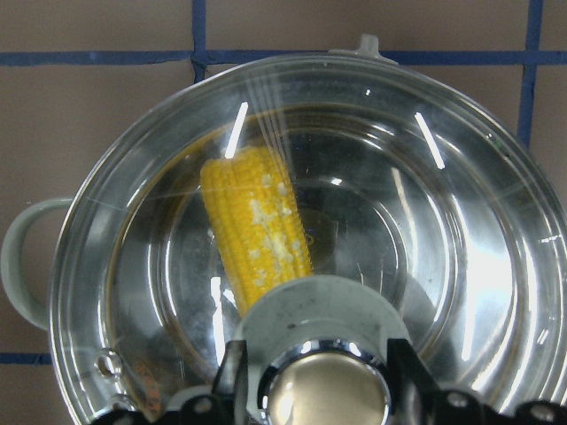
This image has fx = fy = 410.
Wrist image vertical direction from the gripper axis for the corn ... up
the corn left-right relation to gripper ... left
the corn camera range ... 22 centimeters
